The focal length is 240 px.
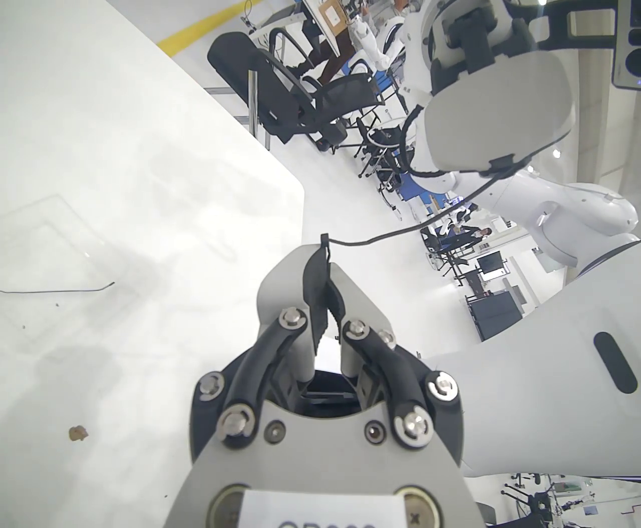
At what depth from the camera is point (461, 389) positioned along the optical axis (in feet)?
1.319

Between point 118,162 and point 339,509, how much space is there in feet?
1.276

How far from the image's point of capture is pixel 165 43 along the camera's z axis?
1.381 meters

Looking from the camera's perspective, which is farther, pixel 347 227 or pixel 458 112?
pixel 347 227

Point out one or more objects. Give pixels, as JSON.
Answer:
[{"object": "black zip tie", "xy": [373, 240]}]

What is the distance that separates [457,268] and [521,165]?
622.8 cm

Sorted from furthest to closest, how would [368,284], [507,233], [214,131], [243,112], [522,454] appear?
1. [507,233]
2. [368,284]
3. [243,112]
4. [214,131]
5. [522,454]

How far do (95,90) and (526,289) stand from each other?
6572 mm

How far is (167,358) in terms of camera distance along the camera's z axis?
9.69 inches

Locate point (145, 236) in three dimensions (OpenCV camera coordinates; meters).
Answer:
(-0.213, -0.033, 0.276)

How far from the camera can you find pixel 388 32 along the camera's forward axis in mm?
1909

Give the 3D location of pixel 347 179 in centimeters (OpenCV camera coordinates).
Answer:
(31.1, -119.3, 334.3)

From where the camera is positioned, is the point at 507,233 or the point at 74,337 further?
the point at 507,233

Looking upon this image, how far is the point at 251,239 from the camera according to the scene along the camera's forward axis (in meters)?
0.420

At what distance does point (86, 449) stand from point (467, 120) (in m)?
0.339

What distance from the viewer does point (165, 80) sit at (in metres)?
0.389

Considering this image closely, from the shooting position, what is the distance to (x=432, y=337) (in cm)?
350.9

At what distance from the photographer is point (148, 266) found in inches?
10.48
